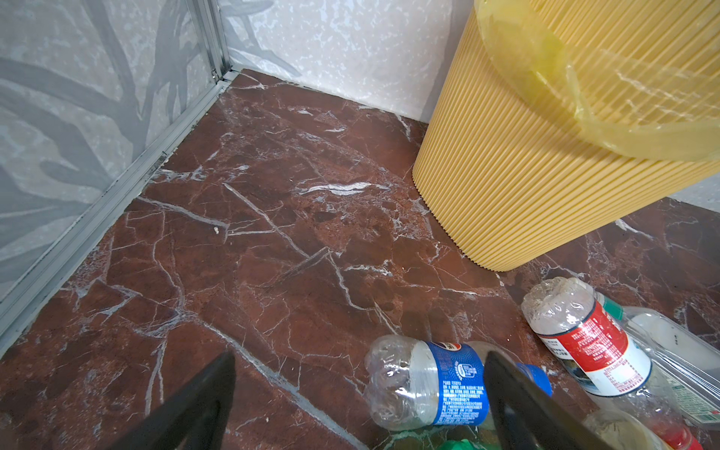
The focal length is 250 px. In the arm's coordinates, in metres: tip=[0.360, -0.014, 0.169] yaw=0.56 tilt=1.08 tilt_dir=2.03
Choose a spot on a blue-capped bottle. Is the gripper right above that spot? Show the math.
Blue-capped bottle: at (426, 386)
Where the gripper would land: (322, 394)
Gap right in the picture: about 0.071 m
Gap up in the picture: about 0.002 m
Picture right, in the arm's axes = (cos(yaw), sin(yaw)) = (cos(0.56), sin(0.56)) = (0.847, 0.531)
Picture up, in the arm's axes = (-sin(yaw), cos(yaw)) = (-0.531, 0.847)
Move = gap right * picture right + gap up * picture up = 0.071 * (0.847, 0.531) + 0.002 * (-0.531, 0.847) = (0.059, 0.039) m
Goal = tip + move = (0.360, -0.014) + (0.059, 0.039) = (0.419, 0.025) m
Distance to move = sqrt(0.059^2 + 0.039^2) = 0.071 m
Lined up (within 0.02 m)? 0.071 >= 0.02, so no
